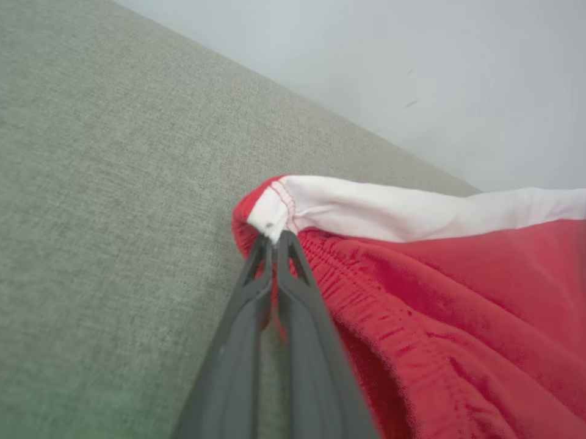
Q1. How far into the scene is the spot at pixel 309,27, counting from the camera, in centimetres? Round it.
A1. 38 centimetres

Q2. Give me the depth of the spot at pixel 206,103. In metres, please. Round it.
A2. 0.18 metres

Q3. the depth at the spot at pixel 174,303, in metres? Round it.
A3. 0.10 metres

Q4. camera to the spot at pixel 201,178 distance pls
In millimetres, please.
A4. 138 millimetres

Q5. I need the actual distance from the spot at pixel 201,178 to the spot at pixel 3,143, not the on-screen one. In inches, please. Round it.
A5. 3 inches

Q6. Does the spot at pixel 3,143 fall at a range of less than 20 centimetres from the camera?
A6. Yep

